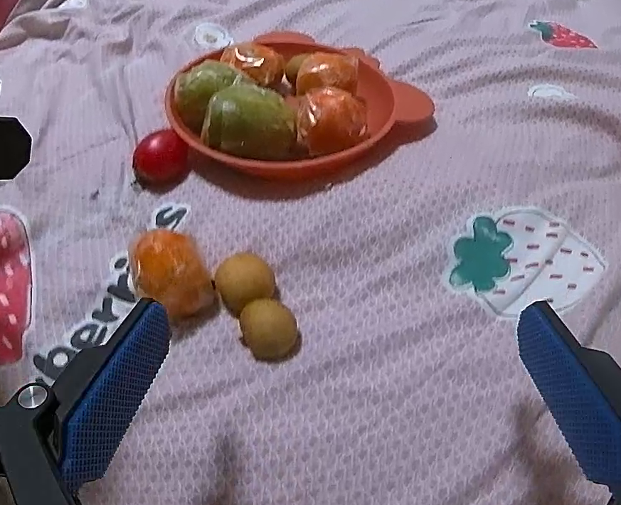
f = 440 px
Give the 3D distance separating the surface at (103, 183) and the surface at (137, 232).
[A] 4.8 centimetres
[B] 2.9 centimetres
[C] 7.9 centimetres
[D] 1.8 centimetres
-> A
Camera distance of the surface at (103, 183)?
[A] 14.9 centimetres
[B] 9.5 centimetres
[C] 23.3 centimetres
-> C
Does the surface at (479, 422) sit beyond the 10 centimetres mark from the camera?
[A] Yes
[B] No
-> A
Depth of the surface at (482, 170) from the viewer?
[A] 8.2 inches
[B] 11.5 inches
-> A
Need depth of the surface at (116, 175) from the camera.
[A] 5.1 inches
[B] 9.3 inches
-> B
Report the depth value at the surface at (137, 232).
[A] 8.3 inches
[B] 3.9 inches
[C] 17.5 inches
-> A
